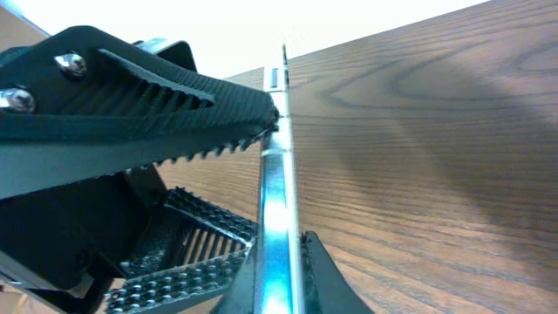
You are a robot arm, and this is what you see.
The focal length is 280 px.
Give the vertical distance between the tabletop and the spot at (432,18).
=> About 0 mm.
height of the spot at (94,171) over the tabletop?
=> About 240 mm.
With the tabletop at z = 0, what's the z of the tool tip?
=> About 182 mm.
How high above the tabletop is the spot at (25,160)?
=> About 252 mm.
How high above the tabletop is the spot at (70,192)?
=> About 231 mm.
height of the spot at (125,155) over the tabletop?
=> About 238 mm.
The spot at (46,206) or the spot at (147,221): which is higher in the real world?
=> The spot at (46,206).
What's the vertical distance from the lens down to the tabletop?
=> About 261 mm.
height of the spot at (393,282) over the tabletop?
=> About 0 mm.
